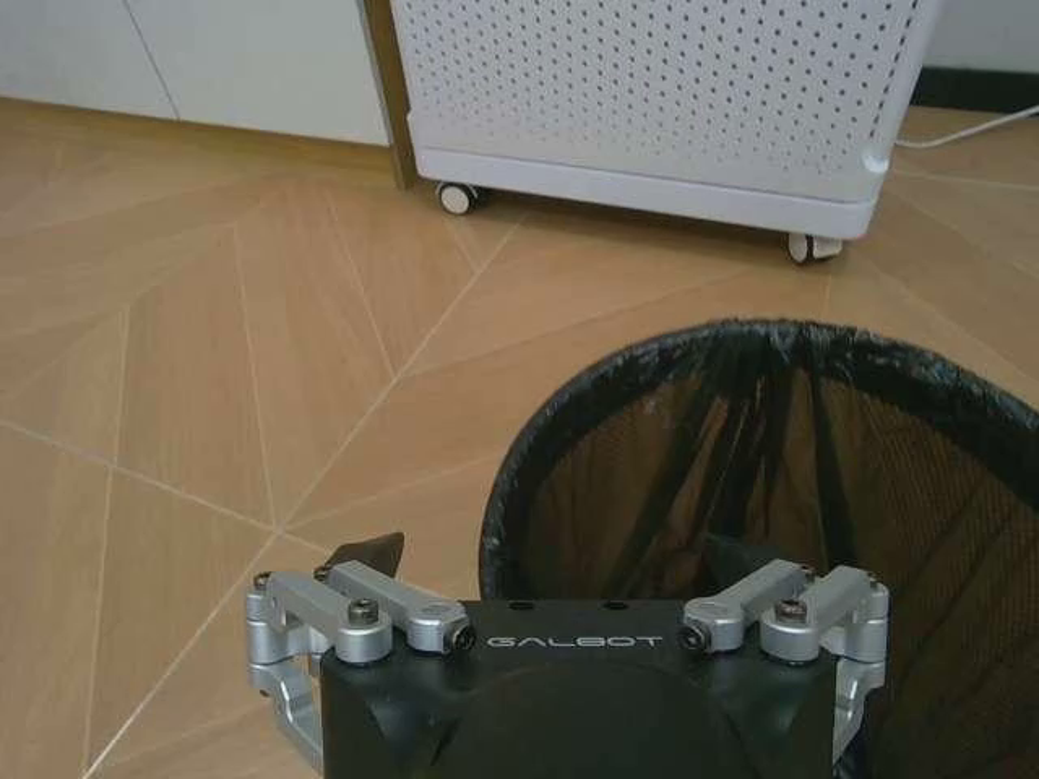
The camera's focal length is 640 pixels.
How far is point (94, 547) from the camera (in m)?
0.560
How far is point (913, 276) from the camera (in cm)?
73.6
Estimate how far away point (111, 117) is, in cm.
122.5
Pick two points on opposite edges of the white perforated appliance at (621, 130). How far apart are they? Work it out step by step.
Physical size ≈ 55.2 cm
Opposite edges: (411, 130), (896, 130)
Size in the image = 896 - 411 = 485 px
